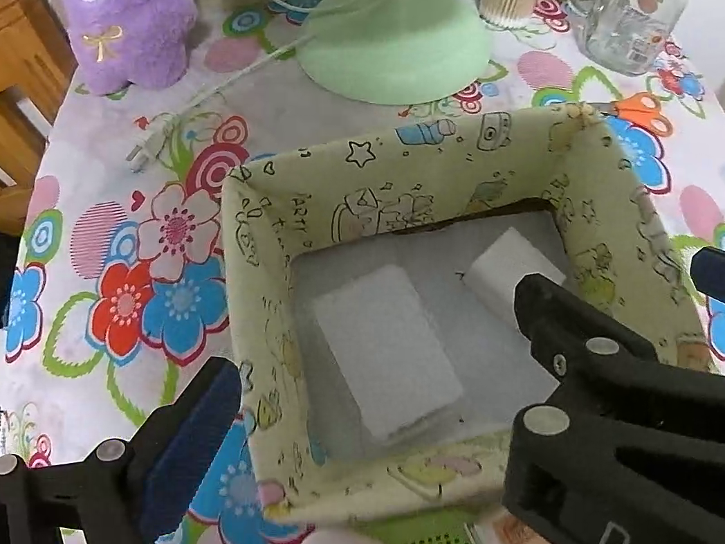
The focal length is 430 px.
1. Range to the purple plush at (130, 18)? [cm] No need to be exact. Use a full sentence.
Seen from the camera, the purple plush at (130, 18) lies at a depth of 26 centimetres.
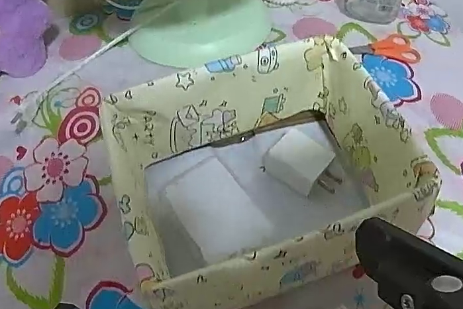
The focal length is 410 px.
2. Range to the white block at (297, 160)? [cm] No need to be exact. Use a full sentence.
Seen from the camera, the white block at (297, 160) lies at a depth of 33 centimetres.
